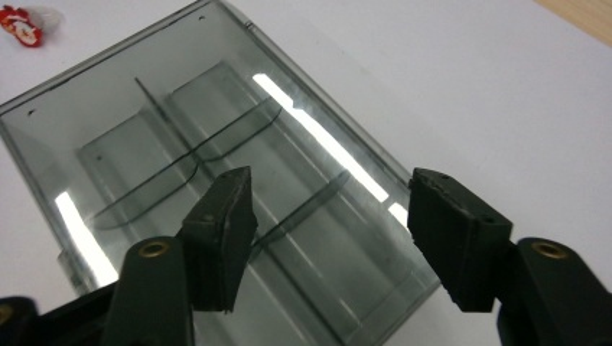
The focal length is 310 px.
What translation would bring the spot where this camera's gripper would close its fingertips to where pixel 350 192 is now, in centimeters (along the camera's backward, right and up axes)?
(-6.8, 1.7, -0.5)

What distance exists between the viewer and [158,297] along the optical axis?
0.177 ft

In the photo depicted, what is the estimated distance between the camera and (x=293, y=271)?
0.16m

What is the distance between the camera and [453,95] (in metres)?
0.20

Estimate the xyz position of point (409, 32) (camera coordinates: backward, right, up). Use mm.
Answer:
(-225, 75, 101)

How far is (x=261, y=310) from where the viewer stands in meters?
0.16

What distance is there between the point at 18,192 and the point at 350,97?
8.08 inches

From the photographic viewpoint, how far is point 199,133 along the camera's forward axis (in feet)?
0.64

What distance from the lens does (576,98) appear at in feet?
0.67

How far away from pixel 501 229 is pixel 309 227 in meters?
0.11

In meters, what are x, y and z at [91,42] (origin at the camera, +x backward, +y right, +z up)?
(-0.220, -0.151, 0.092)

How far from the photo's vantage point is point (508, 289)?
0.07 meters

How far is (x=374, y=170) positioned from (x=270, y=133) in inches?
2.63

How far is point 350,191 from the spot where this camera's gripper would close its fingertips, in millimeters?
70

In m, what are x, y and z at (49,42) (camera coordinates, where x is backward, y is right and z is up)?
(-0.220, -0.180, 0.092)

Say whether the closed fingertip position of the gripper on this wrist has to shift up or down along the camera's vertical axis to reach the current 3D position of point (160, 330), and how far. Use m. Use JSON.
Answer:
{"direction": "down", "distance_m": 0.018}

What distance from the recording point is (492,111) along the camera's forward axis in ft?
0.66

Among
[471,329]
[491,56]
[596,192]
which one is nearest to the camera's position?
[471,329]

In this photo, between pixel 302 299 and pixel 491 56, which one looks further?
pixel 491 56

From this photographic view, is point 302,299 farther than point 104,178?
No

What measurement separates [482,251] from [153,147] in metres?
0.18

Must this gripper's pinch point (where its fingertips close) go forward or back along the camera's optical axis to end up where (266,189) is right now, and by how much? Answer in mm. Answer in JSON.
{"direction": "forward", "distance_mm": 68}

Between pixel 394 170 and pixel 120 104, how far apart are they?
7.00 inches

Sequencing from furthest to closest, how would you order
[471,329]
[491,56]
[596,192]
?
[491,56]
[596,192]
[471,329]

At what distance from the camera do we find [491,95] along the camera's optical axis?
20.6cm

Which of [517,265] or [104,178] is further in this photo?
[104,178]

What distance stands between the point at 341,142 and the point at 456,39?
0.12m
